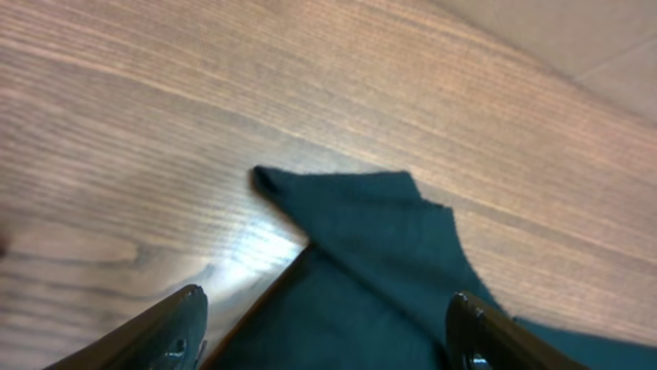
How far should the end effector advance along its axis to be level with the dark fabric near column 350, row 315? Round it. 3 inches.
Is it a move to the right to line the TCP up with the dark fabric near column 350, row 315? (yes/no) Yes.
